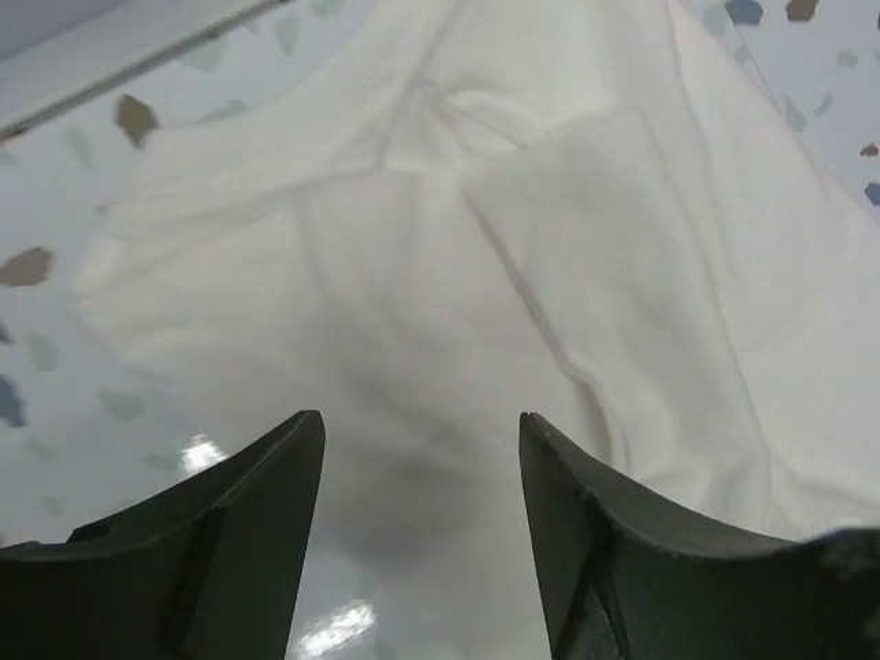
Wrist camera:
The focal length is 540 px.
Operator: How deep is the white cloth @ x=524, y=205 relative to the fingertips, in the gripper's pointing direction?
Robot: About 8.5 cm.
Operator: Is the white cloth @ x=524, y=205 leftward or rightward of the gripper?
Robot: Right.
